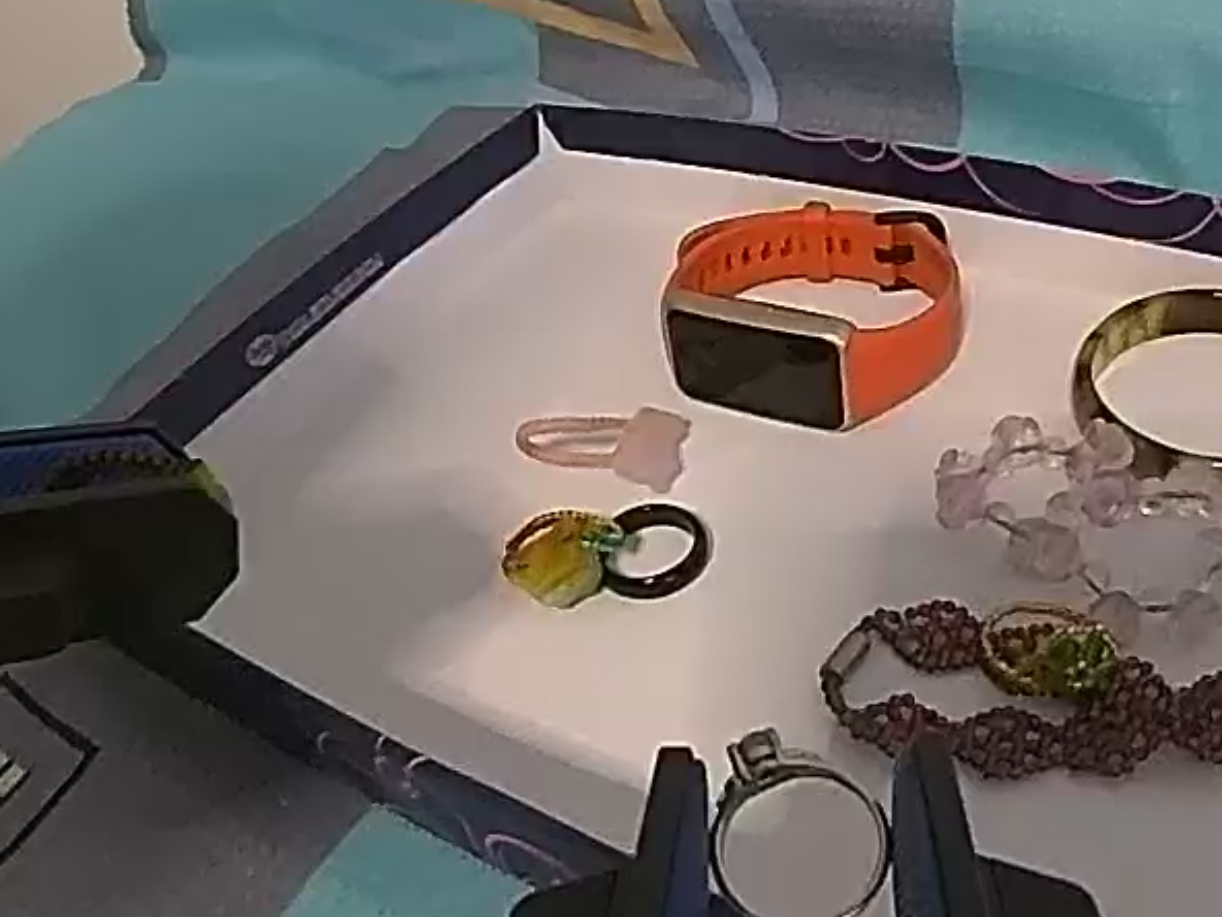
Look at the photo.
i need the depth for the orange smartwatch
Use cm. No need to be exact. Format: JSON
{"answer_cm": 26}
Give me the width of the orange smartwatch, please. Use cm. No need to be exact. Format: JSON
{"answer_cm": 6}
